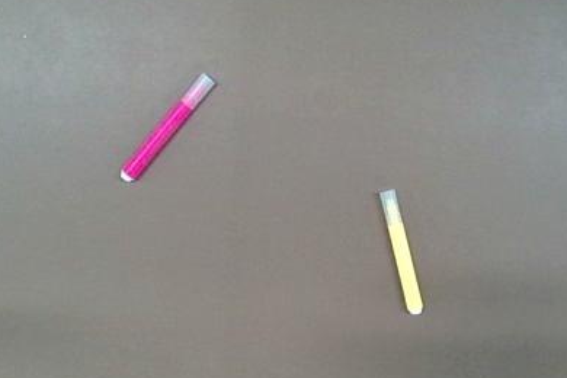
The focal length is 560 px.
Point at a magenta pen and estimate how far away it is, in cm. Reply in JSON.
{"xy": [181, 111], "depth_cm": 56.0}
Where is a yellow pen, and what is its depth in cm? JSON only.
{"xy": [388, 196], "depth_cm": 57.4}
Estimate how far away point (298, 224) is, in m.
0.581
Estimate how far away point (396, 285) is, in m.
0.588
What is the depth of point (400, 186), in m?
0.575
